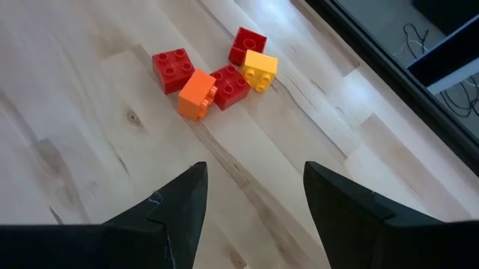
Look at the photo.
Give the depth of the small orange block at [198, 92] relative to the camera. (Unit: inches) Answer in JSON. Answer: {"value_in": 8}
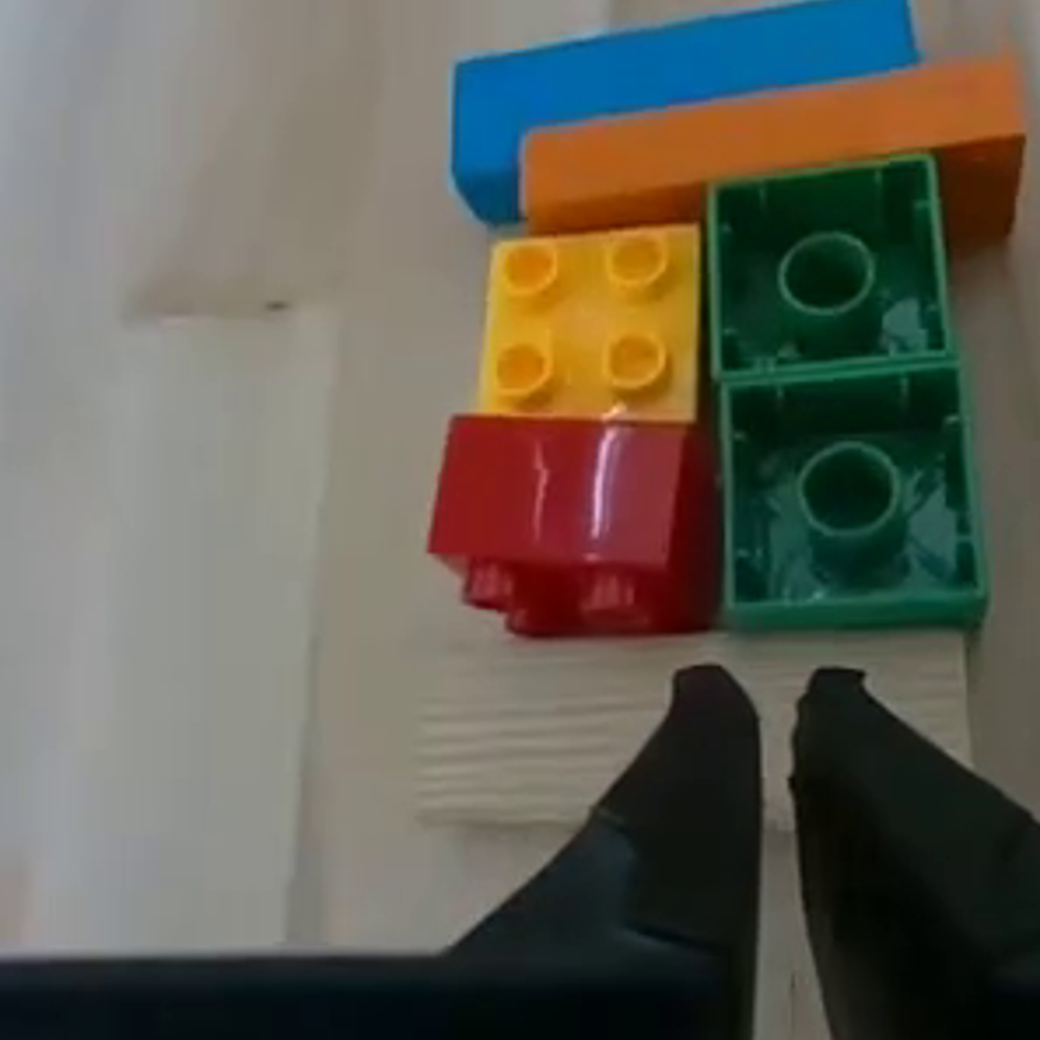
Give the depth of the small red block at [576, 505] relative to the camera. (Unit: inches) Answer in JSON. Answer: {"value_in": 6}
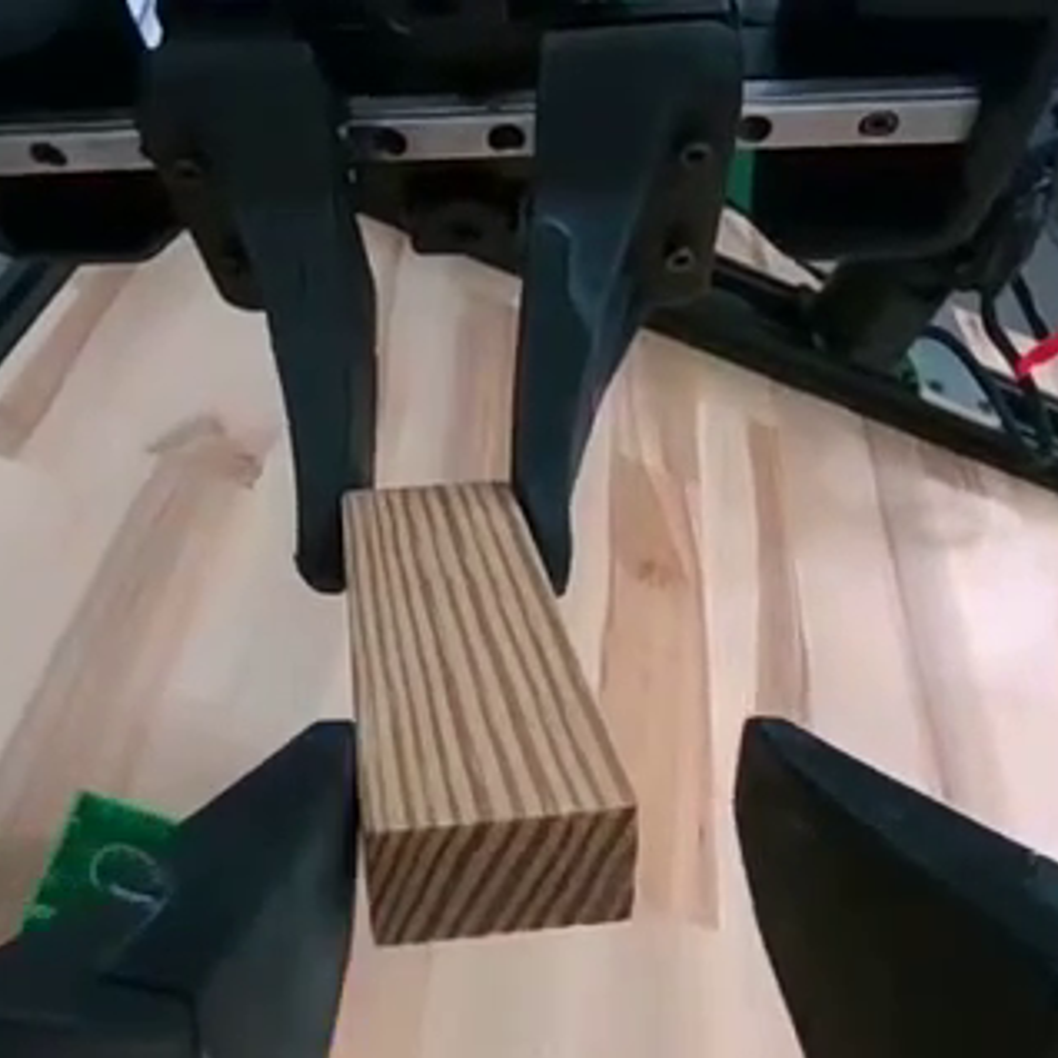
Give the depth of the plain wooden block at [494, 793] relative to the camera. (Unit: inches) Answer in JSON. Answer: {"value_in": 4}
